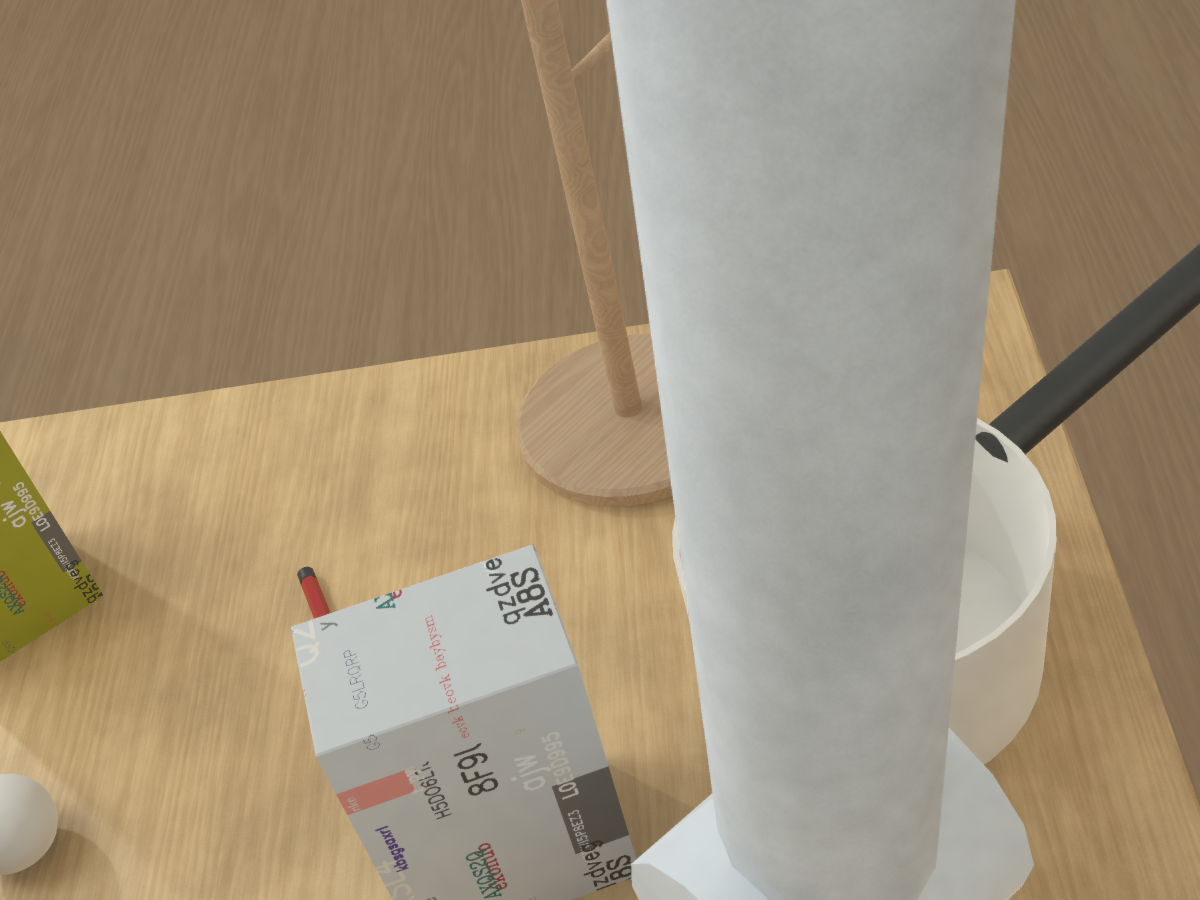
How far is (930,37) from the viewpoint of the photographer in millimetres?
265

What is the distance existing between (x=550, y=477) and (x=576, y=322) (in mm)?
1127

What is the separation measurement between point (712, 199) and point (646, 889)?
0.350m

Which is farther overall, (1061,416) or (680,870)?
(1061,416)

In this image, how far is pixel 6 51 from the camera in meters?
2.779

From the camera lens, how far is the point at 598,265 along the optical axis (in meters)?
0.806

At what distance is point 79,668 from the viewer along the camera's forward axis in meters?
0.840

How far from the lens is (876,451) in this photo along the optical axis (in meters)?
0.339

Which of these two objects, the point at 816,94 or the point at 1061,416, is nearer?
the point at 816,94

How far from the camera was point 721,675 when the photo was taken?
1.419 ft

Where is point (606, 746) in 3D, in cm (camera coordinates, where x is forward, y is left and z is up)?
(74.6, -0.3, -14.4)

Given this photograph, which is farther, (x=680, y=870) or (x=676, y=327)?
(x=680, y=870)

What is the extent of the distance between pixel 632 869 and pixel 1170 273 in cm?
39.5

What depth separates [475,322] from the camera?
2.011m

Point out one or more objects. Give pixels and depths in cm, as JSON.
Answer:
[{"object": "box", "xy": [465, 738], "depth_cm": 59.3}]

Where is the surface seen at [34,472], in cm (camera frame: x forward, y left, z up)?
(96.1, 35.3, -1.4)

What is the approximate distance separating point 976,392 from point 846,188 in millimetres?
89

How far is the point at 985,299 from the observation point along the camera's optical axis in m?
0.333
